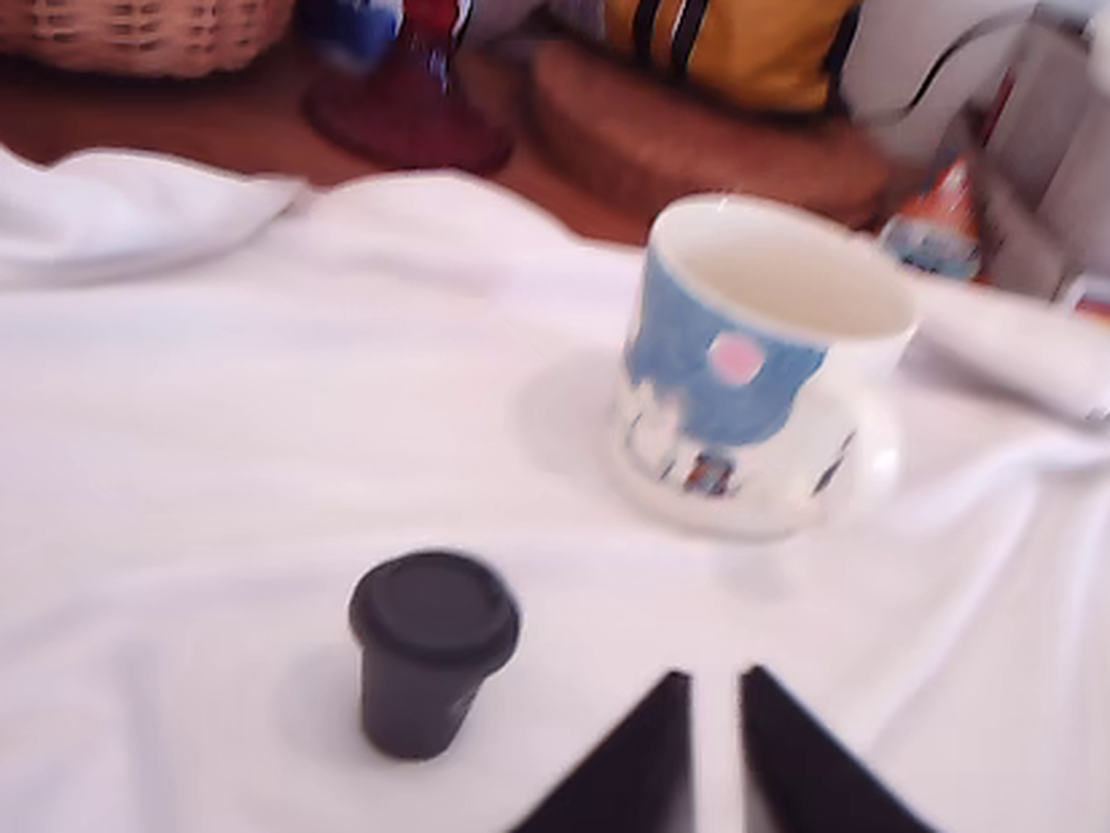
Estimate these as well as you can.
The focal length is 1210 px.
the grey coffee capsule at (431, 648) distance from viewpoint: 26.0 centimetres
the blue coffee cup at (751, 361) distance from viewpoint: 32.9 centimetres
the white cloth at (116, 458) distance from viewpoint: 33.1 centimetres
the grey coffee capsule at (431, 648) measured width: 3.3 centimetres
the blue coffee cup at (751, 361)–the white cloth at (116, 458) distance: 17.4 centimetres
